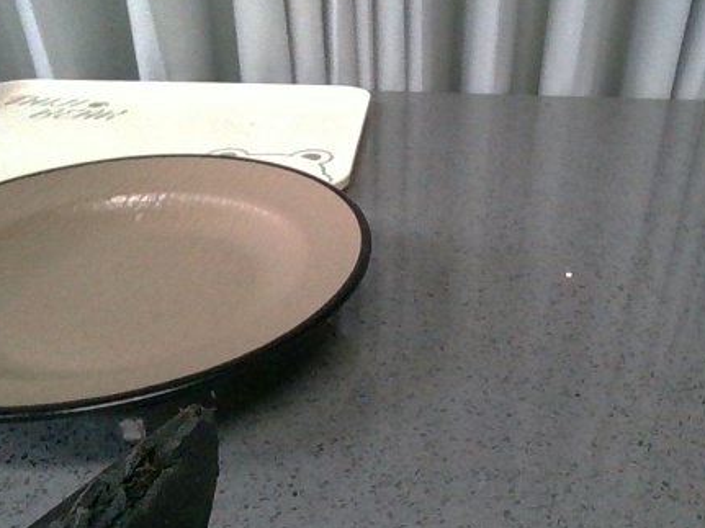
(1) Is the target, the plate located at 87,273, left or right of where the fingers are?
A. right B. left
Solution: B. left
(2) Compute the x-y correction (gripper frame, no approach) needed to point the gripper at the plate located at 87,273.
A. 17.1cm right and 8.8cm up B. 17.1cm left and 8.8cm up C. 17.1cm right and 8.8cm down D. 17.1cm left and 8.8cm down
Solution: D. 17.1cm left and 8.8cm down
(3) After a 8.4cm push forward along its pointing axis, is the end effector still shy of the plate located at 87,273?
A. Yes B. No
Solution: A. Yes
